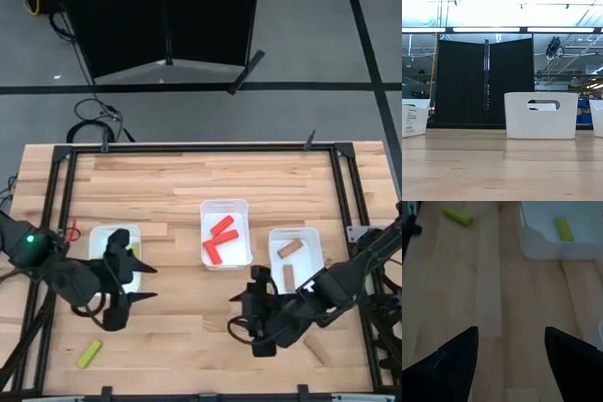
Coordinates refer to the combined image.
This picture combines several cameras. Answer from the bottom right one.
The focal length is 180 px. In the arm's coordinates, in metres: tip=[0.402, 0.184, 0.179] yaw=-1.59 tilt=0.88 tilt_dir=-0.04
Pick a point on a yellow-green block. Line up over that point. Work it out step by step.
Yellow-green block: pixel (563, 229)
Spot straight below the gripper: (499, 376)
Gap right in the image ≈ 0.153 m
Gap up in the image ≈ 0.328 m
Image right, in the arm's axes = (cos(yaw), sin(yaw)) = (cos(-1.59), sin(-1.59)) = (-0.019, -1.000)
Image up, in the arm's axes = (-sin(yaw), cos(yaw)) = (1.000, -0.019)
Move = gap right · image right + gap up · image up = 0.153 · (-0.019, -1.000) + 0.328 · (1.000, -0.019) = (0.325, -0.159) m
New position = tip + move = (0.402, 0.184) + (0.325, -0.159) = (0.727, 0.025) m
Distance to move = √(0.325² + (-0.159)²) = 0.362 m
Lined up before the move (within 0.02 m)? 0.362 ≥ 0.02, so no
